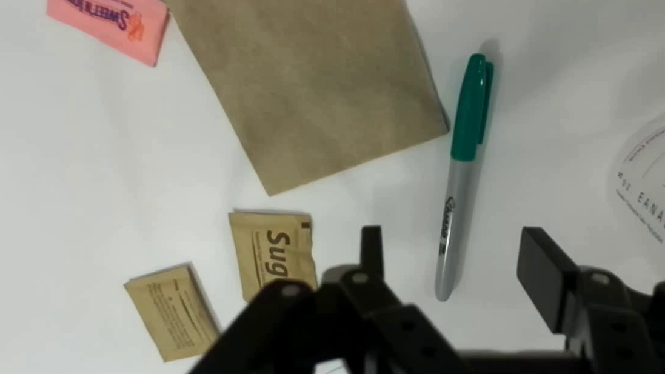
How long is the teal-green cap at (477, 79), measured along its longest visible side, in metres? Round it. 0.05
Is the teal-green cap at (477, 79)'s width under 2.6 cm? Yes
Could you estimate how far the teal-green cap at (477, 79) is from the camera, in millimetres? 211
